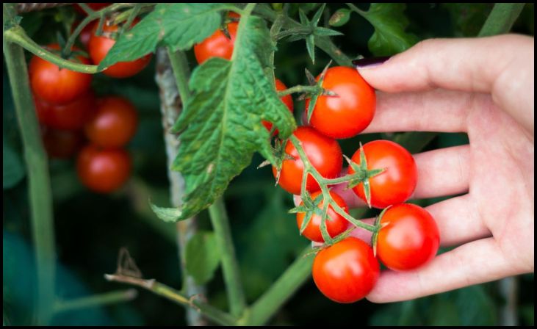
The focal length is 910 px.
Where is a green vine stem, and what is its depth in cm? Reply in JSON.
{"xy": [34, 171], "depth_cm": 44.8}
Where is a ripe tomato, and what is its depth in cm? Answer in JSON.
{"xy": [344, 104], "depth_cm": 38.0}
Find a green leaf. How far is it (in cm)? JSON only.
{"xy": [228, 117], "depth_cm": 34.6}
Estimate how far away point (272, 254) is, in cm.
55.1
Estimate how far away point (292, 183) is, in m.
0.39
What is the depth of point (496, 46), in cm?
37.5
